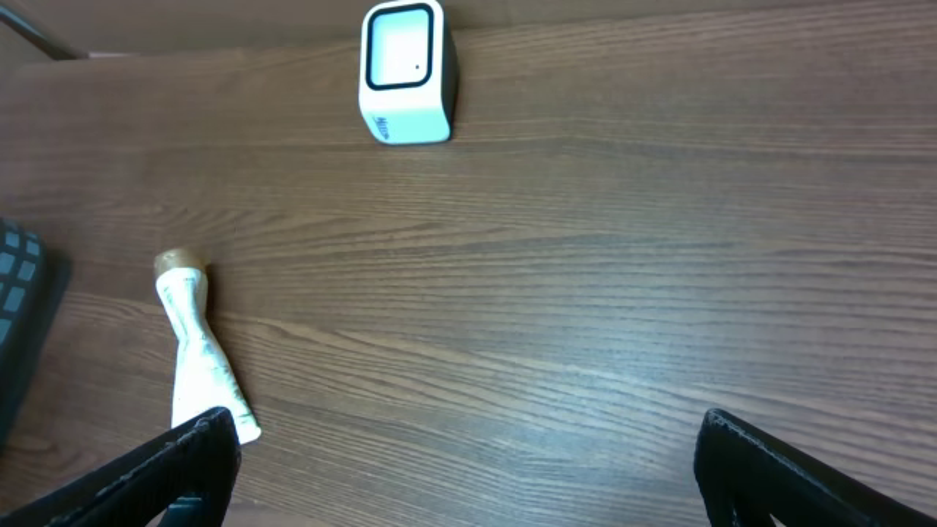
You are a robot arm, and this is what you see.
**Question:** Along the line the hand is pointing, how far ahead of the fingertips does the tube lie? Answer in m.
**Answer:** 0.275 metres

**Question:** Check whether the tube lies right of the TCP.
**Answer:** no

